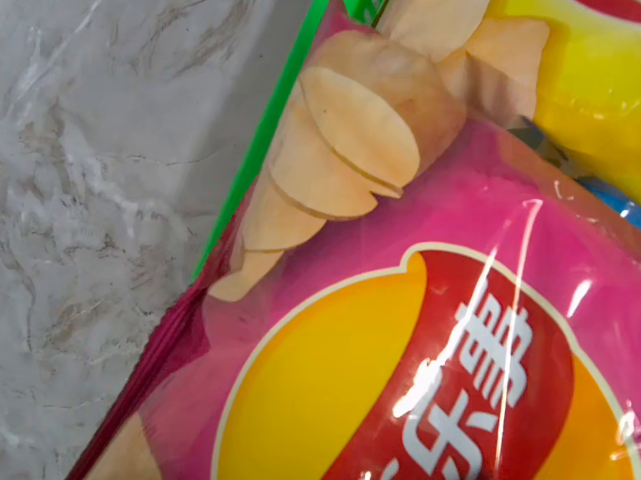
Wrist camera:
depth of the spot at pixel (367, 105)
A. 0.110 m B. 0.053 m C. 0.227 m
A.
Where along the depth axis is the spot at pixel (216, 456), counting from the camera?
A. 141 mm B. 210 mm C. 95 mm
C.
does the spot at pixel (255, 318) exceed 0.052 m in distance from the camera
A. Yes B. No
A.
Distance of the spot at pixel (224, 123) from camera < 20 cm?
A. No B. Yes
A.
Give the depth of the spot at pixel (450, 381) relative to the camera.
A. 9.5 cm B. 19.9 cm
A.
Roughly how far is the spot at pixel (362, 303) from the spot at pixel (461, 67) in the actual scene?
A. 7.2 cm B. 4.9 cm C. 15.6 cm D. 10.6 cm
A.
